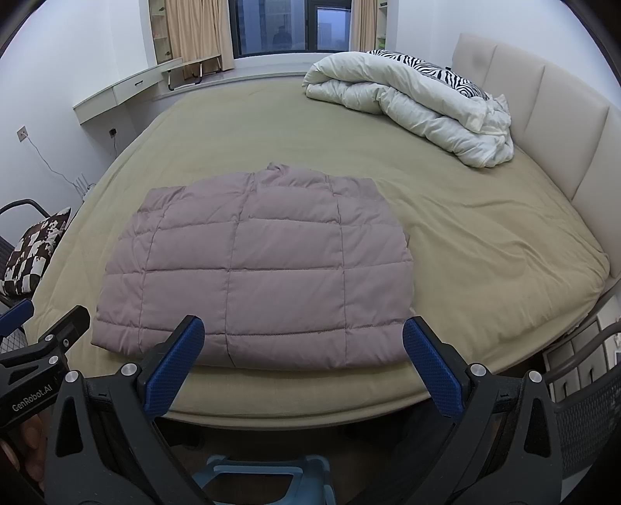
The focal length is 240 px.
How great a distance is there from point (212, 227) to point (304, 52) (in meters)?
3.145

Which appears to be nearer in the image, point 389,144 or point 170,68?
point 389,144

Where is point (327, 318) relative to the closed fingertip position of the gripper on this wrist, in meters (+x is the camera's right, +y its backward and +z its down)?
(0.029, -0.136, 0.048)

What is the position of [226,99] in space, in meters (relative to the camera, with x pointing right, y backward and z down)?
(-0.404, -1.042, -0.783)

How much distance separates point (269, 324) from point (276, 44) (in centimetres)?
331.4

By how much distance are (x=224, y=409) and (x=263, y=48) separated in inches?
134.82

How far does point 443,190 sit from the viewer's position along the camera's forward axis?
0.518 meters

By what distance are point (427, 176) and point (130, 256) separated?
2.267 feet

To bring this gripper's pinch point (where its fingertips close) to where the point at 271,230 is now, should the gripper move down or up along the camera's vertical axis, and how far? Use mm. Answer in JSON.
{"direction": "up", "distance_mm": 58}

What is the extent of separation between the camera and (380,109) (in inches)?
30.20

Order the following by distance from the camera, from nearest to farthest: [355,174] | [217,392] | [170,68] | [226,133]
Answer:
[217,392] → [355,174] → [226,133] → [170,68]

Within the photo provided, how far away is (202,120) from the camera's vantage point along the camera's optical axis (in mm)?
848

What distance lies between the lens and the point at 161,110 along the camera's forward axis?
6.200ft

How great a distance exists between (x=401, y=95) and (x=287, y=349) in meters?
0.857

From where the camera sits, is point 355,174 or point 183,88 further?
point 183,88

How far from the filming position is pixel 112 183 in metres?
0.587

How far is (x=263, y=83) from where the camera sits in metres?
1.262

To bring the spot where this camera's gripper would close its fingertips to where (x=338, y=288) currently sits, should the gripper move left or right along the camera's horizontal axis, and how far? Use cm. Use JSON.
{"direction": "right", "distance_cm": 4.4}

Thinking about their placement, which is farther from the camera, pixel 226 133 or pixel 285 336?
pixel 226 133

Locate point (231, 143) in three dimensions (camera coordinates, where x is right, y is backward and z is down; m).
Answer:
(-0.222, -0.678, -0.327)

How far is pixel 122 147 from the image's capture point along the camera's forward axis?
71.61 inches

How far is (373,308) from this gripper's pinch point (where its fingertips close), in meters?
0.171

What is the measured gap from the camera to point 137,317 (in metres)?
0.256

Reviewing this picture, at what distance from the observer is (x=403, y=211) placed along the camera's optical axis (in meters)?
0.455

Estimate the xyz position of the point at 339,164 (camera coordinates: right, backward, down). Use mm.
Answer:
(96, -580, -209)

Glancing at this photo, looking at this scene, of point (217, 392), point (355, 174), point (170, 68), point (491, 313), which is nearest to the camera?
point (217, 392)

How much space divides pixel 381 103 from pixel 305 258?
0.749 meters
